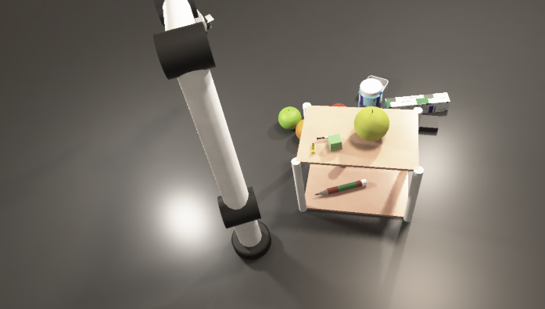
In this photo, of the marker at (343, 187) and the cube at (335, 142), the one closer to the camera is the cube.
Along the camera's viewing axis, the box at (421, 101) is one hundred thirty-one centimetres out.
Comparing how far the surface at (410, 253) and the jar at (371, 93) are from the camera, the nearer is the surface at (410, 253).
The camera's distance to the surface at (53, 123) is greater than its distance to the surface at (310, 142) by forty-nine centimetres.
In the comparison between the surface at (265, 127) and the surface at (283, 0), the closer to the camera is the surface at (265, 127).
